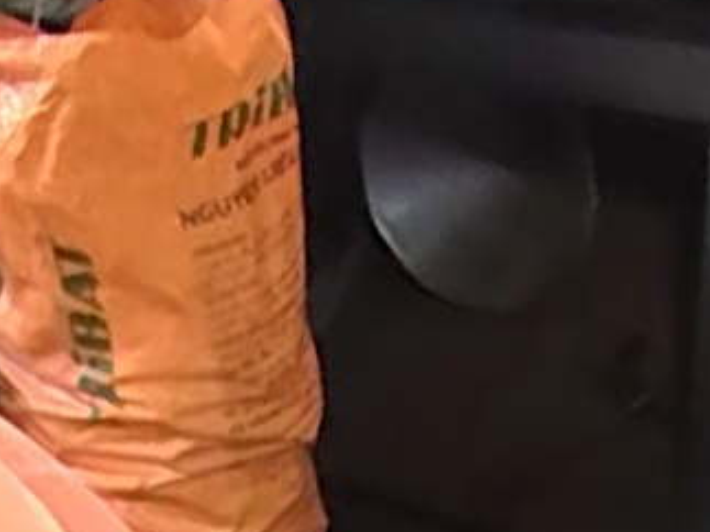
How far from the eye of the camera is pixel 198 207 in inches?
60.20

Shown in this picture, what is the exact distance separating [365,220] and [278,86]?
0.817m

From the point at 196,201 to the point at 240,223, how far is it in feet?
0.157

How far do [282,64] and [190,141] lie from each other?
124mm

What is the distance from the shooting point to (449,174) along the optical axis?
2158mm

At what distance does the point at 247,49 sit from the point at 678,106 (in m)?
0.508

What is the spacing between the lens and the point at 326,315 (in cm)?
238.1

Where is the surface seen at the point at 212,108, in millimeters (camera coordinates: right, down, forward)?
(-138, -152, 1509)

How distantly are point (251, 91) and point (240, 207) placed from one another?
0.114 m

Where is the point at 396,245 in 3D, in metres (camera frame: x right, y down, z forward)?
(0.061, -0.031, 2.282)

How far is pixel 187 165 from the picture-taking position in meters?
1.508

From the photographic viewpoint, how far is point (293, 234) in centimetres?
163.9

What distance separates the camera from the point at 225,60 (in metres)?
1.521

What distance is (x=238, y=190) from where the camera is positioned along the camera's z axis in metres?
1.539

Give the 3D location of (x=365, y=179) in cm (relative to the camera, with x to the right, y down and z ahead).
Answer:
(1.6, -13.0, 233.5)

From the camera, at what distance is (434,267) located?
2221 millimetres

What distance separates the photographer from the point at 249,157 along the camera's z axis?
1.548 meters
